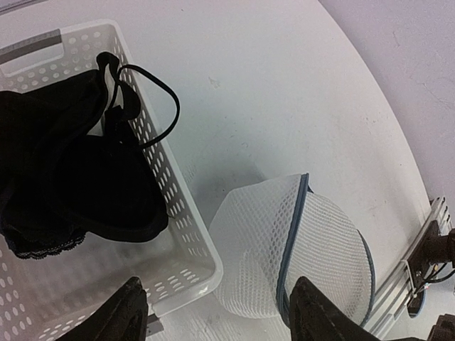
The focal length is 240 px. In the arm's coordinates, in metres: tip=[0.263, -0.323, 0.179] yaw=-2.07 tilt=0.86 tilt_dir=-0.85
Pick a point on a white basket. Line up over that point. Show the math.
White basket: pixel (50, 294)
Spot straight below the gripper: (162, 266)
Error right in the image ≈ -0.125 m
Error up in the image ≈ -0.044 m
Image right, in the arm's axes = (cos(yaw), sin(yaw)) = (cos(-2.07), sin(-2.07)) = (-0.479, -0.878)
Image up, in the arm's axes = (-sin(yaw), cos(yaw)) = (0.878, -0.479)
Move = error right * image right + error up * image up = -0.125 * (-0.479, -0.878) + (-0.044) * (0.878, -0.479) = (0.021, 0.131) m
Goal = tip + move = (0.263, -0.323) + (0.021, 0.131) = (0.284, -0.192) m
Distance to move = sqrt(0.021^2 + 0.131^2) = 0.133 m
Already lined up (within 0.02 m)? 0.133 >= 0.02, so no
